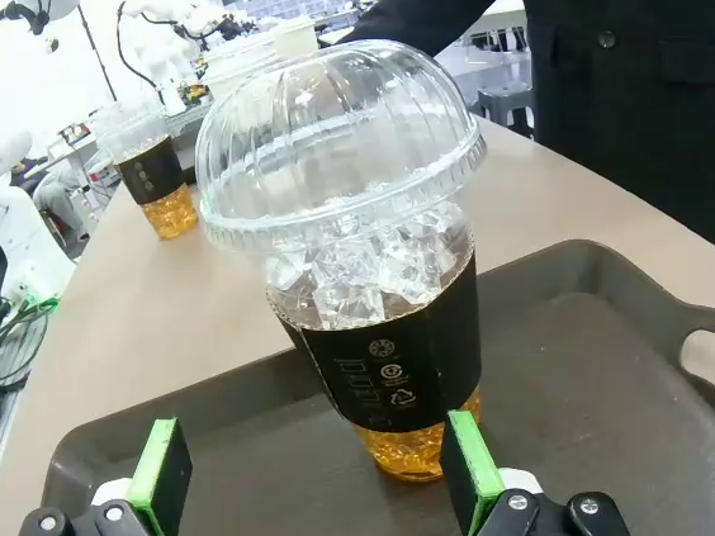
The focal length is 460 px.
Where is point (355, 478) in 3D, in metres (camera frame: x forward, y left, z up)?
(0.212, 0.001, -0.104)

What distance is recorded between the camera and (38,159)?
202.4 cm

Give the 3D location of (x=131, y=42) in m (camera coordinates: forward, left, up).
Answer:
(2.051, 1.210, 1.217)

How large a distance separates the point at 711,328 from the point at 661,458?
0.244 feet

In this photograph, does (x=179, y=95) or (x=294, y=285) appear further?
(x=179, y=95)

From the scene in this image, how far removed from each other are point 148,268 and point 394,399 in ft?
1.356

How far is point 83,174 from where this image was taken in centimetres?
225.9

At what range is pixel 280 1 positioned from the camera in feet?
19.840

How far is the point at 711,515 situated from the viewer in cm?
13.6

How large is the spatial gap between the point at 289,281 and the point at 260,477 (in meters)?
0.141

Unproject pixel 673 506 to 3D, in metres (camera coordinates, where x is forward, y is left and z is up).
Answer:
(0.148, -0.139, -0.104)

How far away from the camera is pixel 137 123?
43.9cm

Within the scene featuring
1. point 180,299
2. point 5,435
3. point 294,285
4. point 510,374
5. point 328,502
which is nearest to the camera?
point 294,285

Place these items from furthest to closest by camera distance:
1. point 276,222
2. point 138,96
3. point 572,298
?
point 138,96 → point 572,298 → point 276,222

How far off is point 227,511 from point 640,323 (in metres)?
0.252

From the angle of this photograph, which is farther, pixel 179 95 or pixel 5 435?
pixel 179 95

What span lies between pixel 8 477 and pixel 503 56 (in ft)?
18.048

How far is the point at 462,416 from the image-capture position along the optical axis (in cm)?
11.8

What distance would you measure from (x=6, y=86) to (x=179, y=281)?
253.0cm

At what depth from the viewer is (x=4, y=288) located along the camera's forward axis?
2.542ft

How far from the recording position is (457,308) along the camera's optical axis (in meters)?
0.143

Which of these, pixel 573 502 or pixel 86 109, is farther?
pixel 86 109

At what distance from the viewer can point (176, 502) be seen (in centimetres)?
9.9
